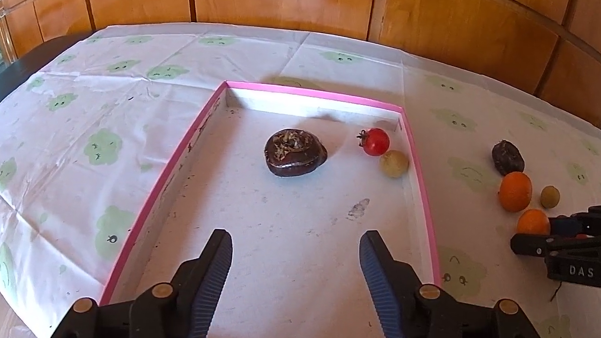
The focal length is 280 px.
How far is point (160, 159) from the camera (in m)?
0.239
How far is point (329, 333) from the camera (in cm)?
14.5
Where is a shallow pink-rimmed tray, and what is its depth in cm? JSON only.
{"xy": [419, 190], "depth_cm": 19.7}
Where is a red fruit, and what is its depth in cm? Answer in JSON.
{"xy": [375, 141], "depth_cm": 24.1}
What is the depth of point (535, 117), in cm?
35.7
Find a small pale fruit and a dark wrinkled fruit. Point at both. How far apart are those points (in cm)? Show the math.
Small pale fruit: pixel (394, 163), depth ≈ 22.7 cm
Dark wrinkled fruit: pixel (295, 153), depth ≈ 21.6 cm
Difference across the image ≈ 8.3 cm
Depth difference = 22.7 − 21.6 = 1.1 cm
Total distance = √(difference across the image² + depth difference²) = √(8.3² + 1.1²) = 8.4 cm
